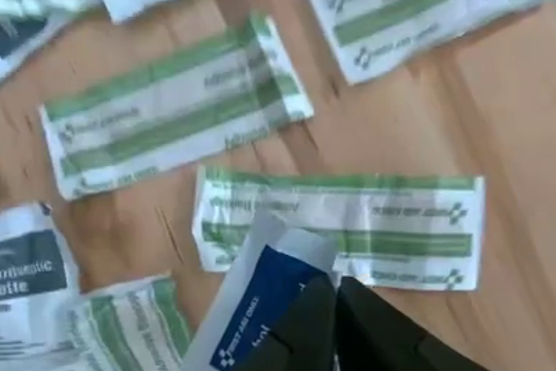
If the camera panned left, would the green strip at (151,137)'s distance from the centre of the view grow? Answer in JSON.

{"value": "no"}

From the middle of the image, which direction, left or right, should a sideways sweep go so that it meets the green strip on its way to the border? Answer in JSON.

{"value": "left"}

